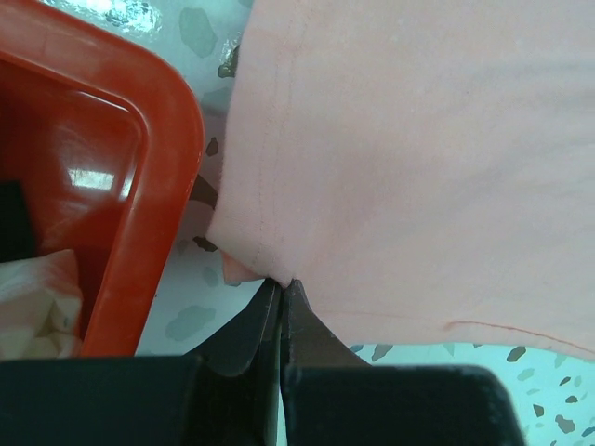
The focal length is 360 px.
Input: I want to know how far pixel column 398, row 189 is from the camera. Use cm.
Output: 18.5 centimetres
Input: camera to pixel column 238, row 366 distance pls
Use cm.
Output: 6.6 centimetres
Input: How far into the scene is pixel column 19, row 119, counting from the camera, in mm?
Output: 140 millimetres
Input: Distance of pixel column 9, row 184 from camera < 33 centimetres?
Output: yes
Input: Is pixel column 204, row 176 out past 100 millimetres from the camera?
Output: yes
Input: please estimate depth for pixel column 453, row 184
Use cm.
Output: 19.1 centimetres
